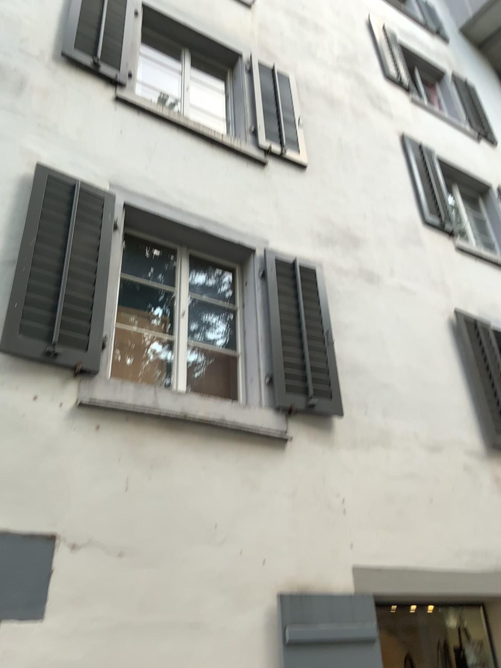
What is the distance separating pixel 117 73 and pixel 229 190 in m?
1.29

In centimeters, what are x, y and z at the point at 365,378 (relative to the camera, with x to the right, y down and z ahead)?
(91, 37, 445)

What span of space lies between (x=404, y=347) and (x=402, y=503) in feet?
4.75

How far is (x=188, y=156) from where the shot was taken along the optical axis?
181 inches

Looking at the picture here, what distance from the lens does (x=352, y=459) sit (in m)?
3.97

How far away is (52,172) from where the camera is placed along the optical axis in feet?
12.1

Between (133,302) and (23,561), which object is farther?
(133,302)

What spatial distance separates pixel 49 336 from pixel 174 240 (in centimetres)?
144

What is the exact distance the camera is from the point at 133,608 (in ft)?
9.04

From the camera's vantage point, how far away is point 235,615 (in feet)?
9.82

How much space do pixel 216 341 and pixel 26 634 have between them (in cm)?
220

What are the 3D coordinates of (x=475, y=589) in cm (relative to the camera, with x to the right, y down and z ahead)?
(158, 182, 394)

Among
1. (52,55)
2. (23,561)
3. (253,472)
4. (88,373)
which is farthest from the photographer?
(52,55)

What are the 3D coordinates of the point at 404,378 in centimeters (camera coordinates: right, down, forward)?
(129, 39, 470)

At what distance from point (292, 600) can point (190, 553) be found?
0.64 meters

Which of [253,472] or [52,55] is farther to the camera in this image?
[52,55]

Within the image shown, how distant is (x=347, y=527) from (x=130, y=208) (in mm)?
2659

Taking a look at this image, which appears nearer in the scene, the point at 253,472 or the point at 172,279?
the point at 253,472

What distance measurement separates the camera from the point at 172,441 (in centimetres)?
331

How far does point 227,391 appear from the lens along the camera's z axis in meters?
4.07

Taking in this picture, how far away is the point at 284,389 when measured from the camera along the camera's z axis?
12.8ft

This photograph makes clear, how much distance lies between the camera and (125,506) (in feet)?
9.77

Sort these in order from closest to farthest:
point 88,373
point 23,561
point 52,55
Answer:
point 23,561 → point 88,373 → point 52,55
